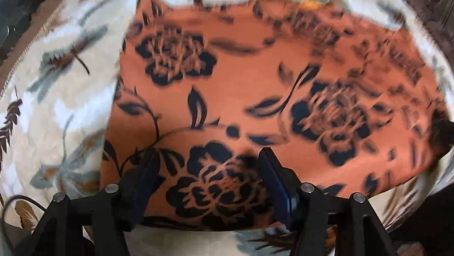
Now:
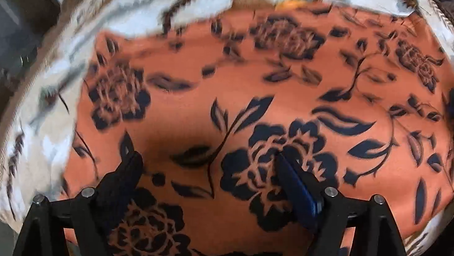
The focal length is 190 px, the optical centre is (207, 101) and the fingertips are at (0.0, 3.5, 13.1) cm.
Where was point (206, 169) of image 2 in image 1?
[277, 118]
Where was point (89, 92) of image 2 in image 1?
[136, 50]
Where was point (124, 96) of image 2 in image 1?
[183, 56]
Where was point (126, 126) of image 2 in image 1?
[192, 83]
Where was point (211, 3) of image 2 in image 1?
out of view
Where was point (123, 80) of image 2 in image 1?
[178, 41]
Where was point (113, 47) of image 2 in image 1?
[156, 10]
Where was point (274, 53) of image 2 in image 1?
[308, 38]
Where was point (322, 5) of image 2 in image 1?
[335, 9]
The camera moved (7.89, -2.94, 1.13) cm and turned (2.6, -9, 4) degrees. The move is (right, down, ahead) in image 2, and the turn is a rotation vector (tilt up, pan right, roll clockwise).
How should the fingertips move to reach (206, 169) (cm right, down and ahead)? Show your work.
Same point in image 1: (277, 118)
Lens distortion: small
With the camera's turn undone = (277, 118) rotated by (-2.6, 9, -4) degrees = (315, 122)
Shift in x = 315 - 206 = 109 px
Pixels from centre = 315 - 207 = 108 px
Depth = (focal length * move right - pixels from centre * move ahead) / shift = (190 * 7.89 - 108 * 1.13) / 109 = (1499.1 - 122.04) / 109 = 1377.06 / 109 = 12.6 cm
Right of the camera ≈ -0.1 cm
Down from the camera ≈ 4.7 cm
From the fingertips = (right, down, depth) - fingertips = (-0.1, 4.7, 12.6) - (0.0, 3.5, 13.1) = (-0.1, 1.2, -0.5) cm
Between the fingers? maybe
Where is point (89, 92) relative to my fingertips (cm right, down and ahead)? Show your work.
Same point in image 1: (136, 50)
Lens distortion: too large to triangulate
Depth by eye ≈ 17.3 cm
Right of the camera ≈ -12.5 cm
Down from the camera ≈ -1.0 cm
From the fingertips = (right, down, depth) - fingertips = (-12.5, -1.0, 17.3) - (0.0, 3.5, 13.1) = (-12.5, -4.5, 4.2) cm
Between the fingers? no
